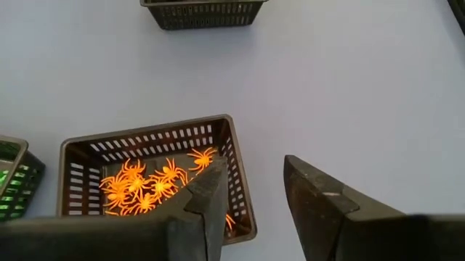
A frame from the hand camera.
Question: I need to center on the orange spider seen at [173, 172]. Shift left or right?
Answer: left

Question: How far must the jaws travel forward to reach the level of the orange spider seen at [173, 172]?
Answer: approx. 4.7 inches

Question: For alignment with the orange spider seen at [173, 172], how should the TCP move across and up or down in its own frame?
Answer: left by 2.8 inches, then down by 2.9 inches

